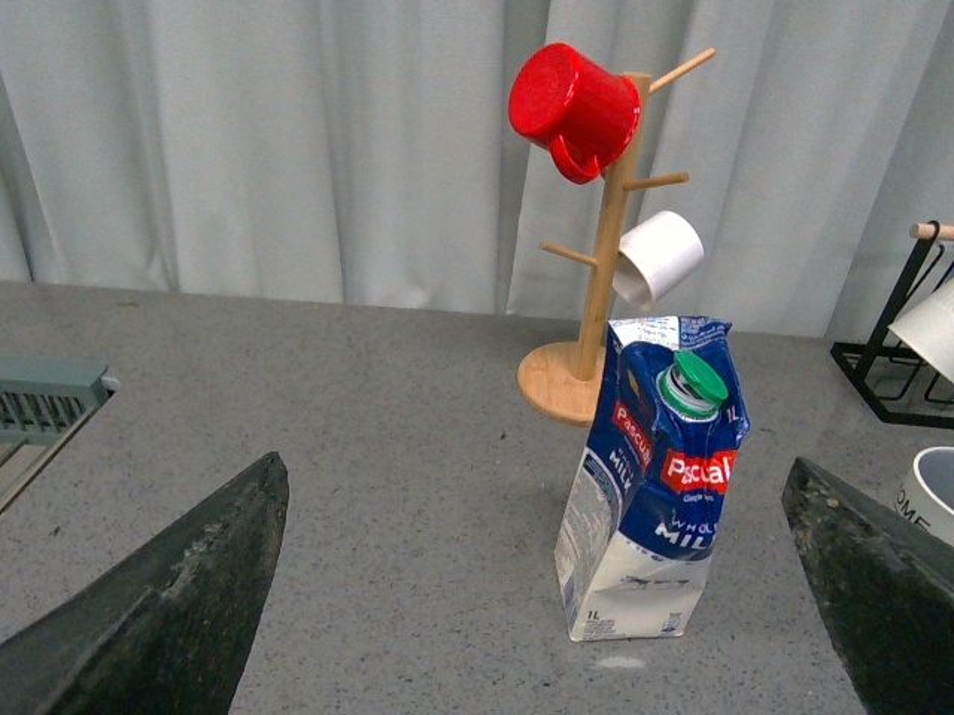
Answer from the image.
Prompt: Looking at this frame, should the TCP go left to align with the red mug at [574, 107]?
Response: No.

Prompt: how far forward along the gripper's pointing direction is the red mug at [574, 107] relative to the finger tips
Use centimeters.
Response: About 34.7 cm, forward only.

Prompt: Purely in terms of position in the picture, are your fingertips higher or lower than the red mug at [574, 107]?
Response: The fingertips are lower in the picture.

